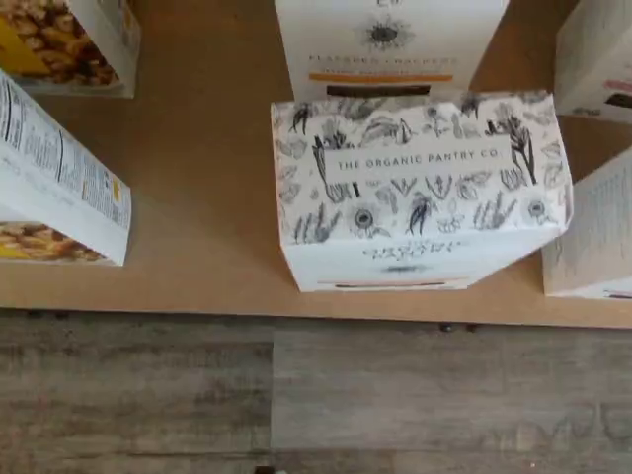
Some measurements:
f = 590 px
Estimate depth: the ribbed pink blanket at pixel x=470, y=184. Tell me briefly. I can't spot any ribbed pink blanket.
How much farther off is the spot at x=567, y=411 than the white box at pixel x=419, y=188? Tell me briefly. It's 23.0 cm deeper.
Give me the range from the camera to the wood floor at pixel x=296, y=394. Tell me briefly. Close to 48.1 cm.
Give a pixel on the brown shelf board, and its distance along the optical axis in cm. x=197, y=257, 42.9 cm
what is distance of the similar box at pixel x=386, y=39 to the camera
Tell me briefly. Estimated at 33.8 cm.
